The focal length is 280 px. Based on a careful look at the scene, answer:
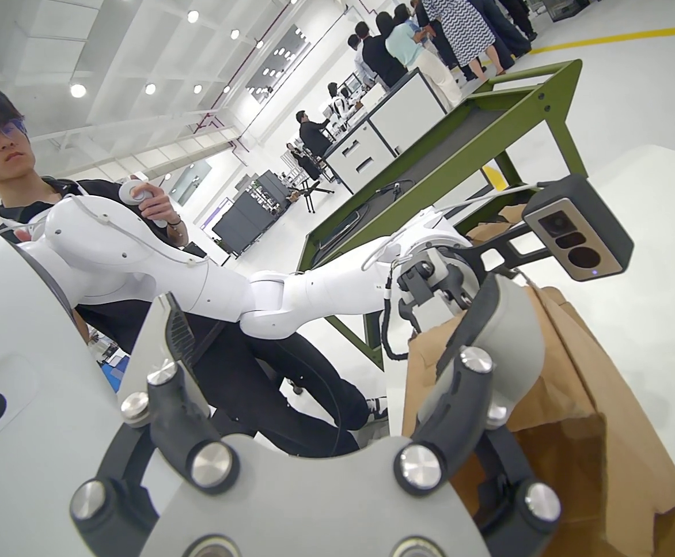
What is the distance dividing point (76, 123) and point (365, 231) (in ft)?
17.071

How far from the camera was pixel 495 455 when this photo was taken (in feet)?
0.246

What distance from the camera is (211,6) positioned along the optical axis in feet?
12.804

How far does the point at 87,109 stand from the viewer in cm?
352.6

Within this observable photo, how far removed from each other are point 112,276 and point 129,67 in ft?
16.811

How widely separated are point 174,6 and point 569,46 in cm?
474.9

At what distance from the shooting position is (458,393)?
0.240 ft

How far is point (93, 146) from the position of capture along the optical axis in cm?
382.0

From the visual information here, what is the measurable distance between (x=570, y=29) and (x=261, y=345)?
13.484 ft

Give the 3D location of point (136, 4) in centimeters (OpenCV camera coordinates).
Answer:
(-242.3, -330.3, 293.2)

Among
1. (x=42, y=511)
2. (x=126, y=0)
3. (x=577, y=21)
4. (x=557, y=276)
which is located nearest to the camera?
(x=42, y=511)

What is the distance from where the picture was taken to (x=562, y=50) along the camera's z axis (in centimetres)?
232.6

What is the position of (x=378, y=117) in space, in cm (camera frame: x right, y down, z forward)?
(20.5, -85.4, 145.5)

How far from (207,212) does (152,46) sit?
261.1cm

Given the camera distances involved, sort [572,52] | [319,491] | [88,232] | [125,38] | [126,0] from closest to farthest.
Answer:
[319,491] < [88,232] < [572,52] < [126,0] < [125,38]

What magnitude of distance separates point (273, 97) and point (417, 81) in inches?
195.29

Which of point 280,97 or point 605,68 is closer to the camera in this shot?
point 605,68

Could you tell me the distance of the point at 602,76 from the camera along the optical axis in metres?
1.701

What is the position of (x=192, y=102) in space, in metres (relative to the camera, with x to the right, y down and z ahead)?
(-2.814, -3.386, 5.086)

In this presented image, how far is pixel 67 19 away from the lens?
8.346 feet

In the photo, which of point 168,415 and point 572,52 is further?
point 572,52

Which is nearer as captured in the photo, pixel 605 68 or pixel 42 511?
pixel 42 511

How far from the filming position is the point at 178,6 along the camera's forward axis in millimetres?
3463
